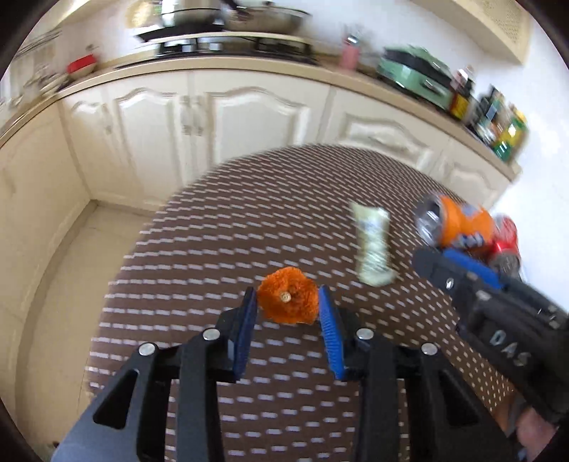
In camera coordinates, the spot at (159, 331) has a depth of 4.5 inches.
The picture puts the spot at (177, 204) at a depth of 7.3 inches.
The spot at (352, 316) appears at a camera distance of 3.6 inches.
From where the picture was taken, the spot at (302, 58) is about 22.2 inches away.
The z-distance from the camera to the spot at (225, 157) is 26.8 inches.
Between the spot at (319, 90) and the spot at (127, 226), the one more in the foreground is the spot at (319, 90).
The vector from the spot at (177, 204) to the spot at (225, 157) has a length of 22.0 inches.
